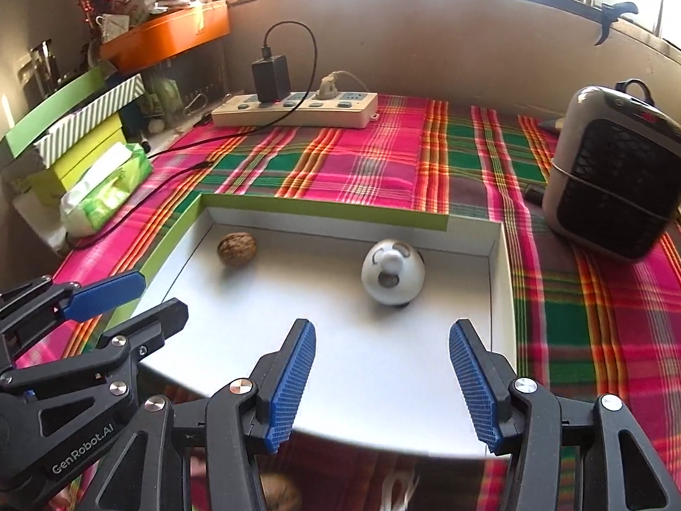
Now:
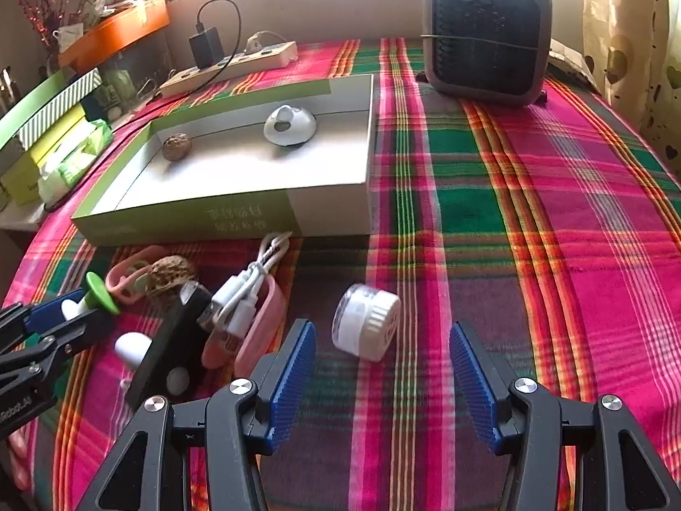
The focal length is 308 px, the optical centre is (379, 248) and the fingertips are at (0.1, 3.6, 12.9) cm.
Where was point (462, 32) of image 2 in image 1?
[602, 181]
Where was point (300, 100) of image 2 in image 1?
[406, 231]
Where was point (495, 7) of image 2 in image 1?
[643, 161]
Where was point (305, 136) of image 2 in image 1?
[412, 294]
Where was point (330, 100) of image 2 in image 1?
[442, 238]
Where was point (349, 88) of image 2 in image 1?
[469, 231]
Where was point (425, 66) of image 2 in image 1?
[545, 197]
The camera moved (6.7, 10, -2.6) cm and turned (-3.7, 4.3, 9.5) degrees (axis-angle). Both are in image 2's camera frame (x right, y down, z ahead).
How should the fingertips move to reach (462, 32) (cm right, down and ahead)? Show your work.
In image 1: (602, 181)
Lens distortion: too large to triangulate
Depth by eye ≈ 21.2 cm
Right of the camera ≈ 7.2 cm
Down from the camera ≈ -18.7 cm
Offset = (right, down, depth) - fingertips = (7.2, -18.7, 21.2) - (0.1, 3.6, 12.9) = (7.1, -22.3, 8.3) cm
Between the fingers? no
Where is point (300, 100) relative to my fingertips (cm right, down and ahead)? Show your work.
In image 1: (406, 231)
Lens distortion: too large to triangulate
Depth by eye ≈ 23.8 cm
Right of the camera ≈ -6.8 cm
Down from the camera ≈ -12.8 cm
Offset = (right, down, depth) - fingertips = (-6.8, -12.8, 23.8) - (0.1, 3.6, 12.9) = (-6.9, -16.4, 10.9) cm
Between the fingers? no
